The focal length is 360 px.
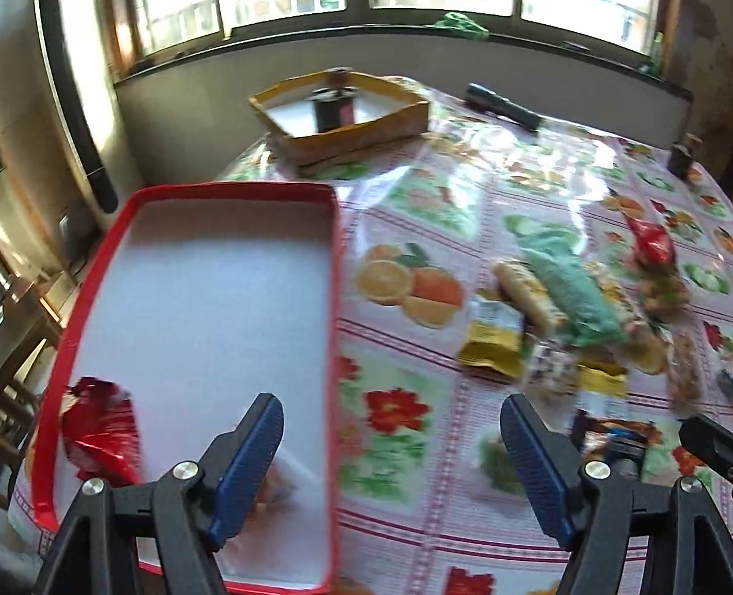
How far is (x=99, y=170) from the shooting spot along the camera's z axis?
1.32 meters

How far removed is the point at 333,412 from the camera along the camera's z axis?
18.6 centimetres

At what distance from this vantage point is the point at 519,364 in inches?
9.25

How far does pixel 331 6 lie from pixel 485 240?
4.881 feet

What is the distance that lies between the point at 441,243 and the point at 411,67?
1131 mm

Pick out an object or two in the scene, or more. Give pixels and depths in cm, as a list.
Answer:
- red snack bag (100, 438): 14.3 cm
- red tray (332, 282): 24.5 cm
- yellow tray (357, 138): 38.3 cm

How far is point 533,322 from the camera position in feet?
0.83

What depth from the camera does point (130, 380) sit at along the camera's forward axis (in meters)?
0.20

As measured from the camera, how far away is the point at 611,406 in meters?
0.20

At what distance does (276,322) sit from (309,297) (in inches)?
1.20

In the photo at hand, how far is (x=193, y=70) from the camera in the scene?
126.3 centimetres

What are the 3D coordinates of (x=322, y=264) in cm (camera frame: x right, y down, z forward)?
(-3.3, -2.5, 26.9)

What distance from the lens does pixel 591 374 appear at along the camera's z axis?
0.22 metres

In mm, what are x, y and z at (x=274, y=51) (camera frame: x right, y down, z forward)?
(-390, -994, 1163)

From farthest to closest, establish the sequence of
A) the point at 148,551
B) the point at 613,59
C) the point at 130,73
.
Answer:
1. the point at 130,73
2. the point at 613,59
3. the point at 148,551

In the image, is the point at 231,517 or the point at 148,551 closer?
the point at 231,517

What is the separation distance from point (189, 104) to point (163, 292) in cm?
164.6

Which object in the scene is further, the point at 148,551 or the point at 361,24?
the point at 361,24
